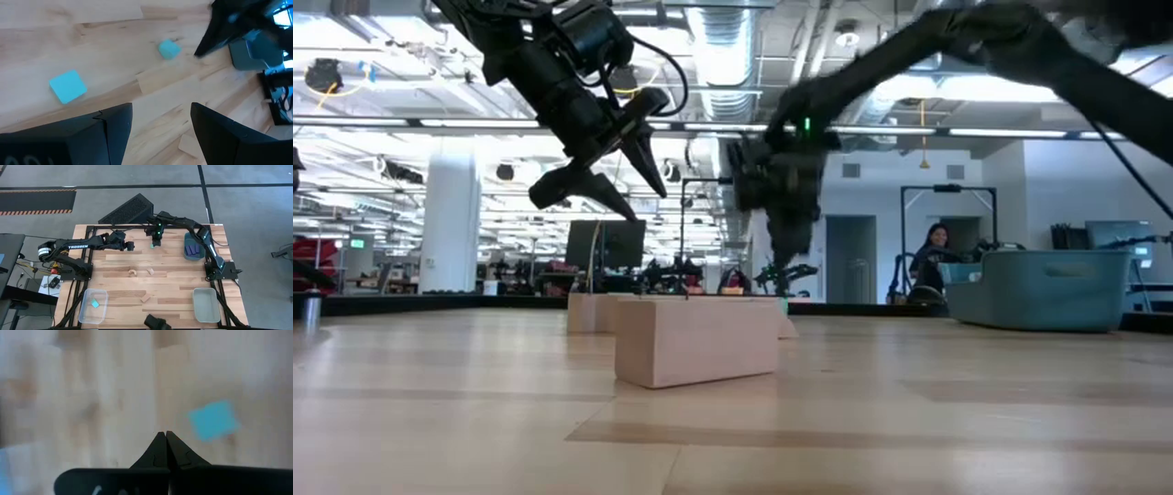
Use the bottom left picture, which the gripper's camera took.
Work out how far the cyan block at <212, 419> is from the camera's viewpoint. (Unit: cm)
15.7 centimetres
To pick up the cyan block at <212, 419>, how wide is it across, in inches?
1.7 inches
